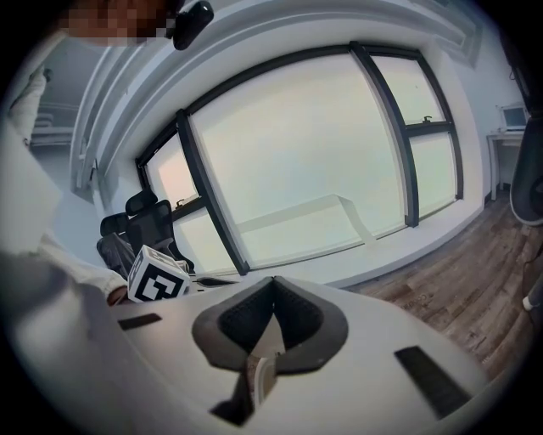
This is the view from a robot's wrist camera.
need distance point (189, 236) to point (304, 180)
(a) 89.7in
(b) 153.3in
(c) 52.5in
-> c
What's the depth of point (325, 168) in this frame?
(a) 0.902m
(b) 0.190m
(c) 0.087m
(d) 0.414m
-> a
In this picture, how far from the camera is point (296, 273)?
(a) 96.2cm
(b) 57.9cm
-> a
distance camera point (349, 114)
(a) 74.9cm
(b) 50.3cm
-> a
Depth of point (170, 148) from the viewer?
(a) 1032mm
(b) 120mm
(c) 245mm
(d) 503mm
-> a
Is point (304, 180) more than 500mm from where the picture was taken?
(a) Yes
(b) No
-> a
